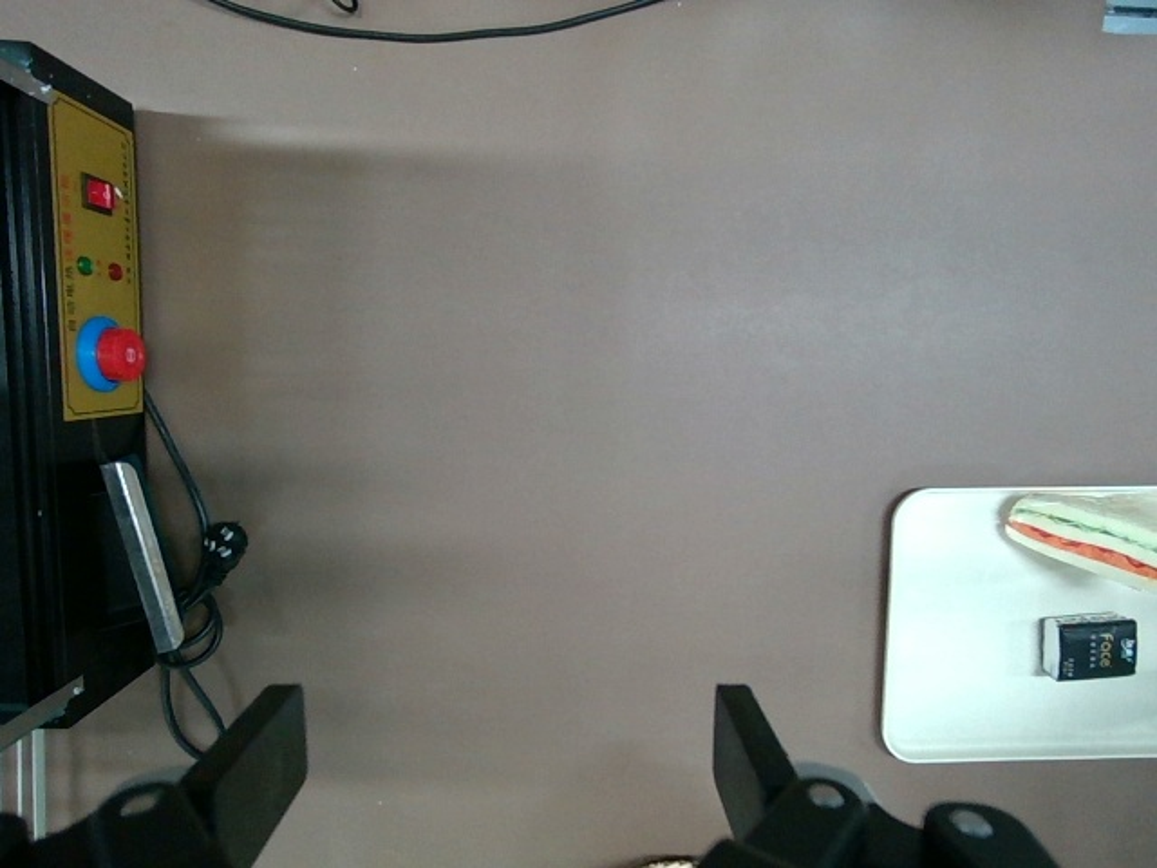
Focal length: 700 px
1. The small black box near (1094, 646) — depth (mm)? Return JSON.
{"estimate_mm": 597}
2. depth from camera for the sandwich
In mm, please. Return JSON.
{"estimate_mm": 536}
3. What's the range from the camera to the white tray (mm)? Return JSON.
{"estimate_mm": 635}
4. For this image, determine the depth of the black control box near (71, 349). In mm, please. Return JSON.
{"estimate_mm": 466}
